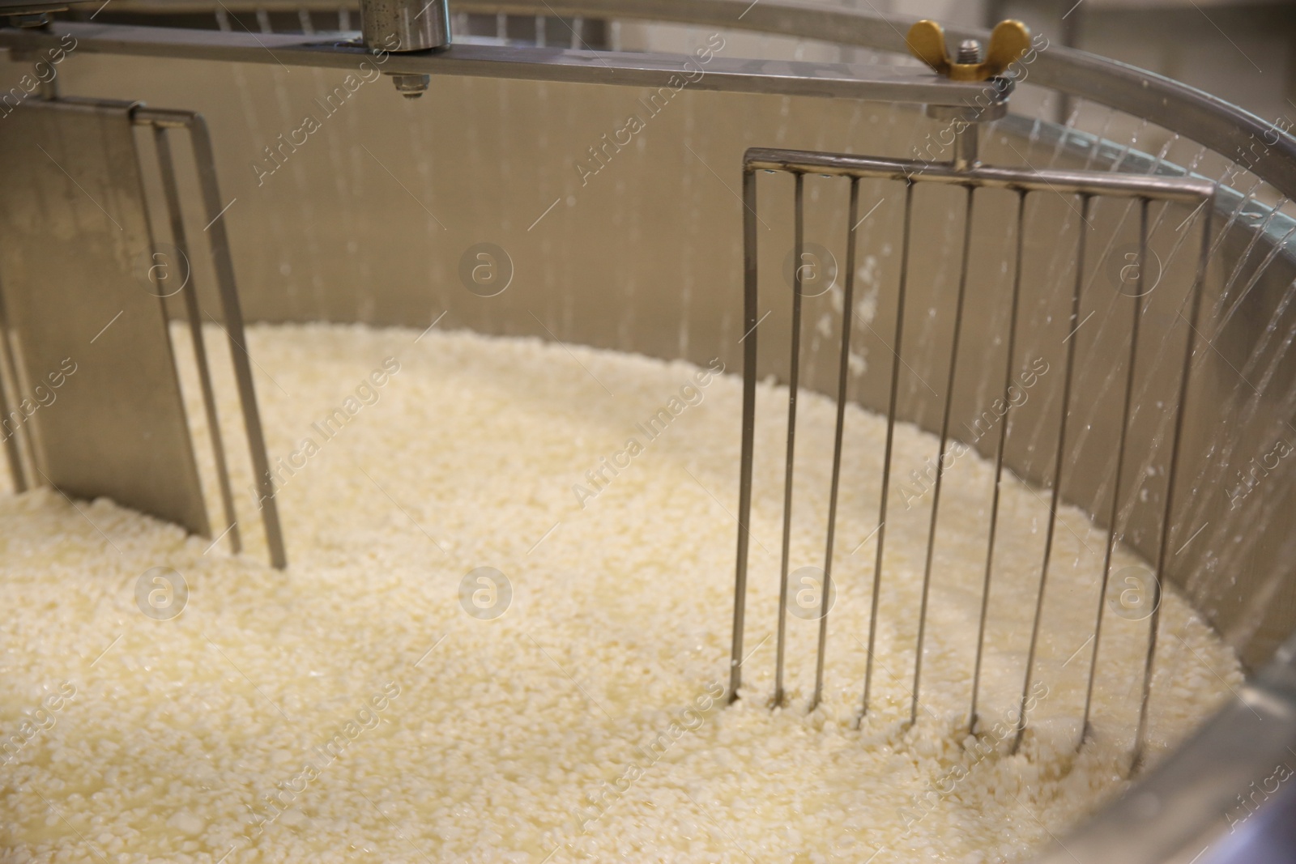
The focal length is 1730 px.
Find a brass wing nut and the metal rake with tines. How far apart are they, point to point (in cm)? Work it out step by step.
Brass wing nut: at (972, 71), depth ≈ 95.7 cm
Metal rake with tines: at (969, 181), depth ≈ 93.9 cm
Offset across the image ≈ 6.4 cm
Depth offset = 95.7 − 93.9 = 1.8 cm
Distance = √(offset across the image² + depth offset²) = √(6.4² + 1.8²) = 6.6 cm
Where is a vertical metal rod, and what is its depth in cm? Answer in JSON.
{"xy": [1170, 492], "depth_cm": 91.9}
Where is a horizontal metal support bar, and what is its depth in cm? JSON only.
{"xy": [984, 175], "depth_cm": 92.8}
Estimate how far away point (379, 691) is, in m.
1.13
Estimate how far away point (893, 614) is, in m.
1.22
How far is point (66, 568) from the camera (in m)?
1.23
